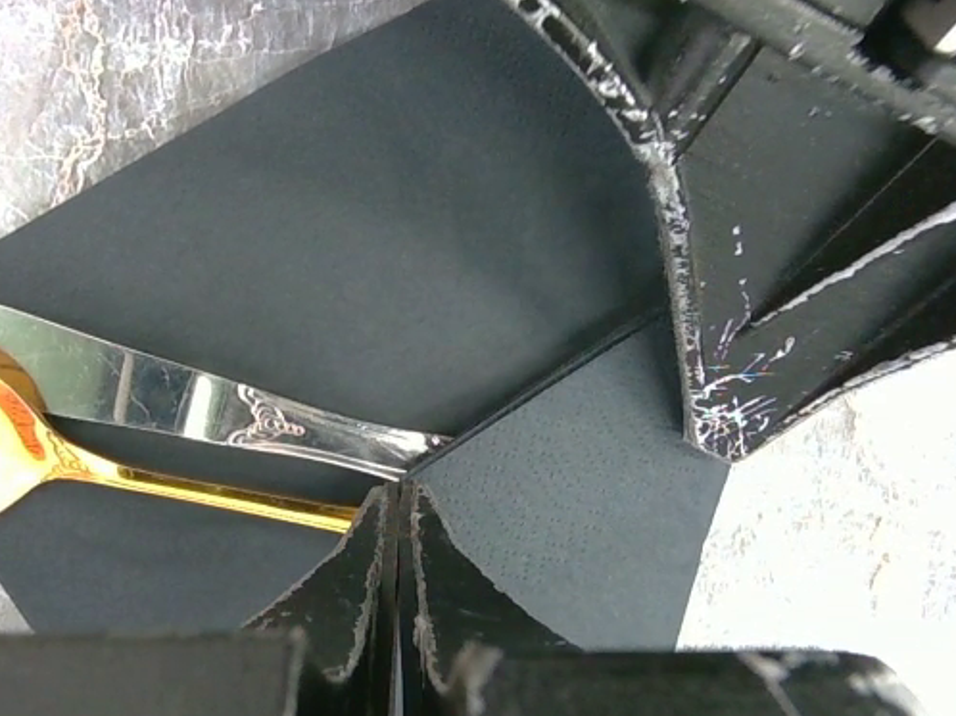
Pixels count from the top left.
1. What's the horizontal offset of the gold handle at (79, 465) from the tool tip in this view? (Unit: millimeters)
It's 69mm to the left.
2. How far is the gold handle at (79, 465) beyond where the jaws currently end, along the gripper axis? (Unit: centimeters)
It's 1.3cm.
